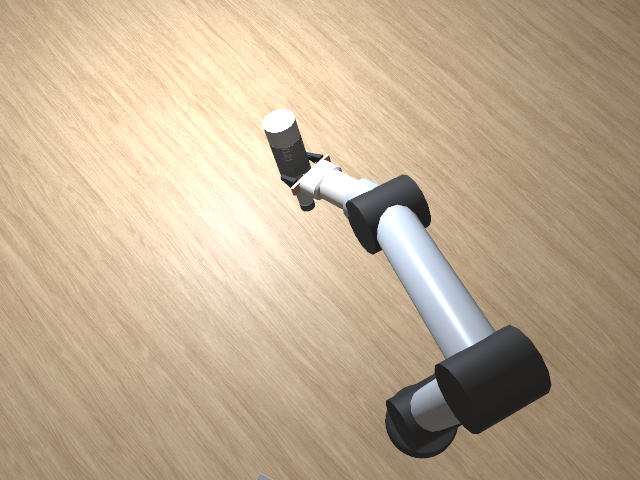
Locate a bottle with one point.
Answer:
(288,149)

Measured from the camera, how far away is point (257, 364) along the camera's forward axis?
1.518 metres

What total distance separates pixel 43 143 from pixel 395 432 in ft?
3.275

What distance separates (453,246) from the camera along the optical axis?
1636mm

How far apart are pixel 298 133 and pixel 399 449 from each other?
0.613 metres

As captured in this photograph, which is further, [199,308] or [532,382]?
[199,308]

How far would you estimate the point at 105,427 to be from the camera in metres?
1.461

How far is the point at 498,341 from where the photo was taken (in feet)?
3.269

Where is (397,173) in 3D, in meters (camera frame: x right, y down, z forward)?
(0.171, -0.147, 1.713)

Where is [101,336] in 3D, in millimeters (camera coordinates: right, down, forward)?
(-434, 192, 1539)

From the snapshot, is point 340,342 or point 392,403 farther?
point 340,342

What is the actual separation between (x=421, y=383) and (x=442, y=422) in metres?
0.171

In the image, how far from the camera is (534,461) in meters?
1.443

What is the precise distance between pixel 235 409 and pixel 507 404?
0.654 metres

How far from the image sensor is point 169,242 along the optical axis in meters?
1.632

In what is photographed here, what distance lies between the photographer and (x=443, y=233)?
64.94 inches

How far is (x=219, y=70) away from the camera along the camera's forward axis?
1831 mm

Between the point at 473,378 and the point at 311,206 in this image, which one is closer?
the point at 473,378
